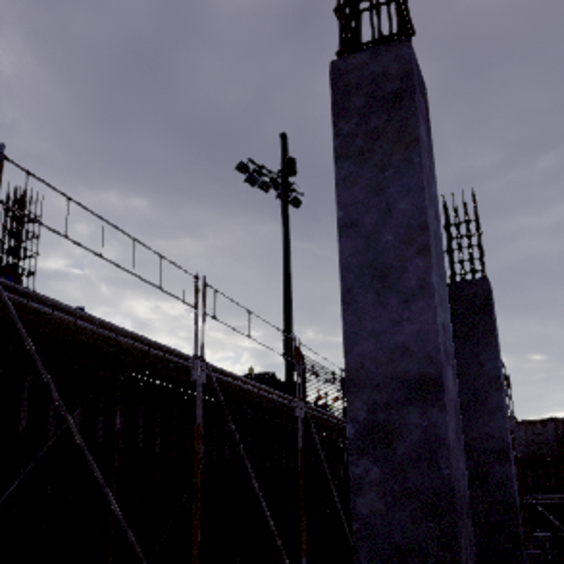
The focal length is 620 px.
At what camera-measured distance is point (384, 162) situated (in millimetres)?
4192

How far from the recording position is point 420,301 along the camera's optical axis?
12.3ft

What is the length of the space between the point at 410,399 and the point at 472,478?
16.4 feet

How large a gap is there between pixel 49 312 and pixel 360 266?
13.3 ft

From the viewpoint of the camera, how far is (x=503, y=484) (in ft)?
25.2

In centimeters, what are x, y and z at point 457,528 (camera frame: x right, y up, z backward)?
(97, -135, -324)

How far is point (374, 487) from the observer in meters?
3.49

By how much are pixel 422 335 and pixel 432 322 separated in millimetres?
100

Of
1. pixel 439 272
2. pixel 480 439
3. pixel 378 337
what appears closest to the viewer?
pixel 378 337

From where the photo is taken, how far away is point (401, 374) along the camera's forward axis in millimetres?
3654

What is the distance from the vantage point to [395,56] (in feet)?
14.6

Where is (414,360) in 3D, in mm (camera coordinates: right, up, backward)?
(811, -484, -3648)

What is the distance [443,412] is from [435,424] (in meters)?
0.08

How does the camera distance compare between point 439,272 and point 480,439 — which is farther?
point 480,439

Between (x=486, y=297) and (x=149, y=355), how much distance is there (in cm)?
493

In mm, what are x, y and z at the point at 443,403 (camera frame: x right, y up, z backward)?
(950, -712, -3494)

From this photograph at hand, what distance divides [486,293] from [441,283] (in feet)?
16.1

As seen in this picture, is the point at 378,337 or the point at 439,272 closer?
the point at 378,337

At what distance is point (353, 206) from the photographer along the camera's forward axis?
418 centimetres

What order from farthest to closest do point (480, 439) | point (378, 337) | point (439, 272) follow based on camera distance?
point (480, 439), point (439, 272), point (378, 337)

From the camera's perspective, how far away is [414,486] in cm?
340

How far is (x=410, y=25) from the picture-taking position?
197 inches
